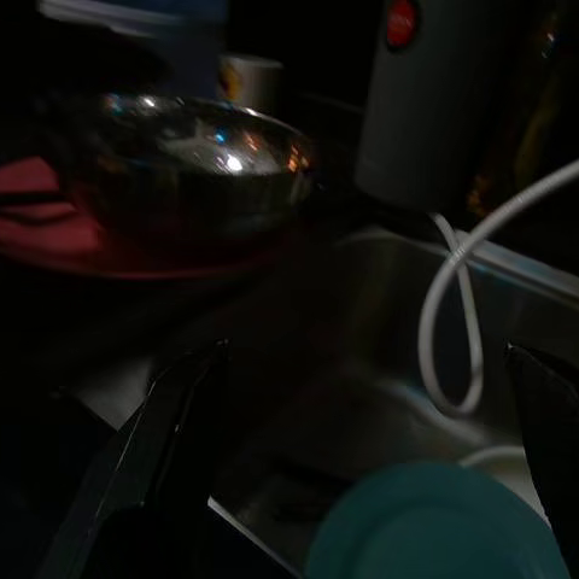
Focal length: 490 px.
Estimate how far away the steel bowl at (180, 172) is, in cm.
26.3
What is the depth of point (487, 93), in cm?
43.2
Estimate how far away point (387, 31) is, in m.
0.419
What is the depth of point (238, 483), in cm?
41.7
